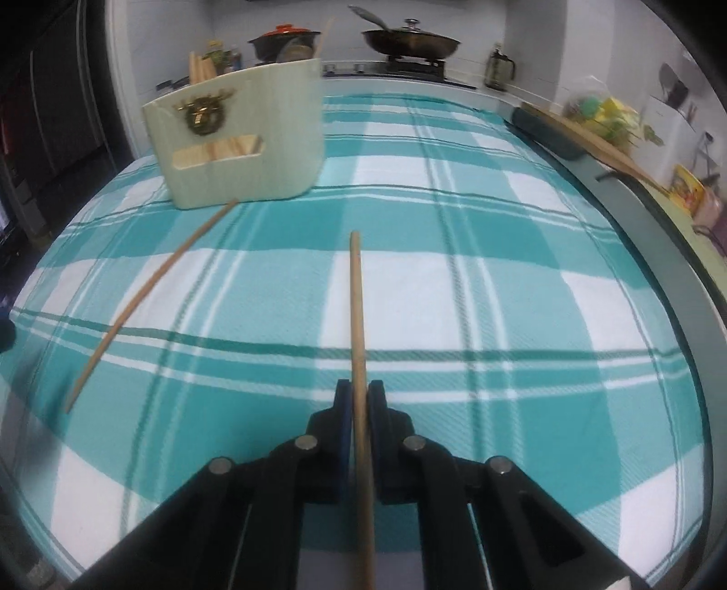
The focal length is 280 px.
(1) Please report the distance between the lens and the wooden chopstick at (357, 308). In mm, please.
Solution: I'd estimate 158mm.
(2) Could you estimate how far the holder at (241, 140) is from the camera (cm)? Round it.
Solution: Depth: 18cm.
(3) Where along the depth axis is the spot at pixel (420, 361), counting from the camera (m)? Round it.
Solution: Depth: 0.14m.
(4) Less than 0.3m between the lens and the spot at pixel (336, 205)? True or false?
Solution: True.
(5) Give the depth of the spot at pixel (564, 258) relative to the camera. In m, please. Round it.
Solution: The spot at pixel (564, 258) sits about 0.19m away.
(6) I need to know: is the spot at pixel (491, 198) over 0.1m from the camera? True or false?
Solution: True.
